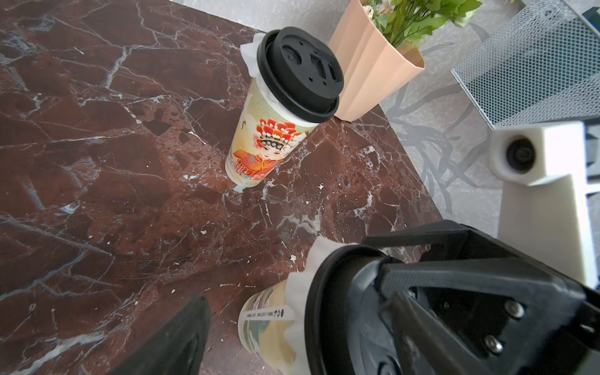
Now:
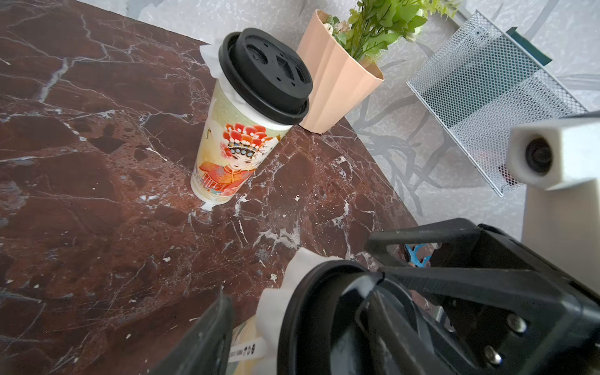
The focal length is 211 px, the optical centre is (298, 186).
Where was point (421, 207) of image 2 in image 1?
[451, 204]
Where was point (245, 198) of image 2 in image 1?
[272, 183]
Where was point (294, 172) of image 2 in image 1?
[320, 160]
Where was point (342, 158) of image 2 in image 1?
[371, 148]
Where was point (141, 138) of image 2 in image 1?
[185, 122]
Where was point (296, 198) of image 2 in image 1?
[320, 186]
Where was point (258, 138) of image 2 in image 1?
[287, 133]
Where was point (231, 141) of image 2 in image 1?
[263, 134]
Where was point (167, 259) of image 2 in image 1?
[204, 232]
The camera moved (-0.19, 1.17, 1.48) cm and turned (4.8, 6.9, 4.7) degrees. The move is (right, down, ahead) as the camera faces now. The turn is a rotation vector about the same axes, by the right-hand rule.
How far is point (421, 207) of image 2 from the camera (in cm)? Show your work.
In image 1: (451, 204)
Lens distortion: small
Without the rotation = (451, 204) rotated by (-4.8, -6.9, -4.7) degrees = (418, 209)
Shift in x = 418 − 421 = -3 px, too small to triangulate
Estimated depth ≈ 68.3 cm
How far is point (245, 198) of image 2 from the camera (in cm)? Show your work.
In image 1: (272, 183)
Lens distortion: small
Without the rotation = (272, 183) rotated by (-4.8, -6.9, -4.7) degrees = (246, 204)
Shift in y = 204 − 198 = 6 px, too small to triangulate
Estimated depth ≈ 32.0 cm
